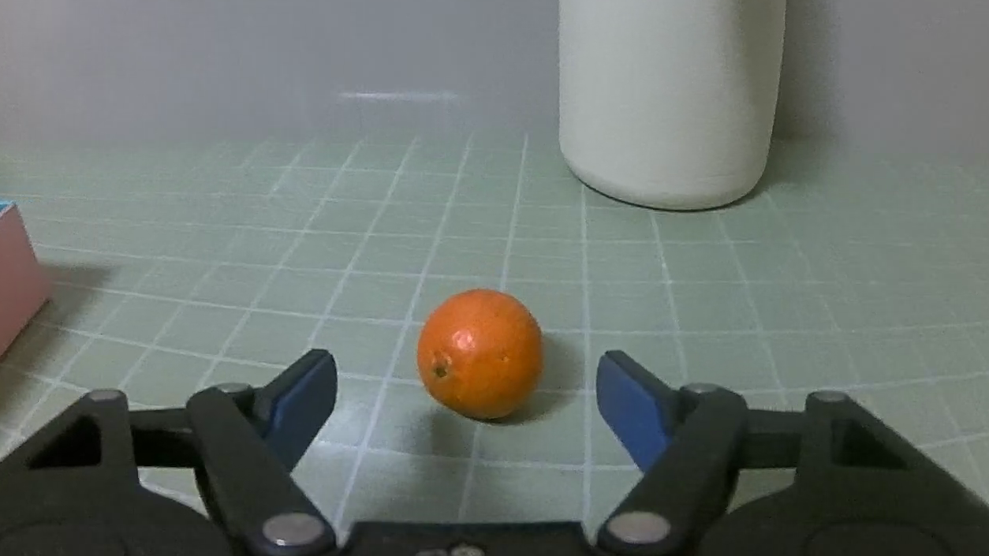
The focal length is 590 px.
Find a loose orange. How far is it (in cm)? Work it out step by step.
Location: (479, 353)
Endpoints: (425, 323), (537, 383)
Span in pixels = √((537 - 425)² + (383 - 323)²) = 127 px
Real span ≈ 4.0 cm
Distance from the camera = focal length · real span / span in pixels = 590 · 4.0 / 127 = 18.6 cm
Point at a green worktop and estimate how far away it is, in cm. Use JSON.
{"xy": [838, 286], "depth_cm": 23.9}
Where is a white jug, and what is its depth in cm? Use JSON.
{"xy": [673, 2], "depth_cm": 24.8}
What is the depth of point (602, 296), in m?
0.248
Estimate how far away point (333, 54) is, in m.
0.437
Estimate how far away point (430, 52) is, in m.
0.423
